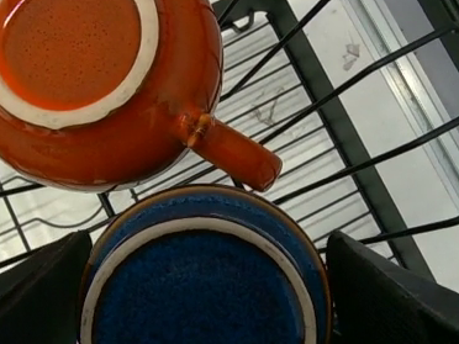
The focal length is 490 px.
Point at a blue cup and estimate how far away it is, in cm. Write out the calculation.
Pixel: (194, 338)
Edge pixels: (79, 319), (331, 319)
Size in pixels = 331 - 79 = 252 px
Physical size: about 5.3 cm
Distance = focal length * physical size / size in pixels = 490 * 5.3 / 252 = 10.3 cm
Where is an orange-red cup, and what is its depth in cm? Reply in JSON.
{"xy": [70, 36], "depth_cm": 12.8}
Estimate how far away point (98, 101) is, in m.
0.12
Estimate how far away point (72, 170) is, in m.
0.13
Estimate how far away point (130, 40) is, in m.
0.13
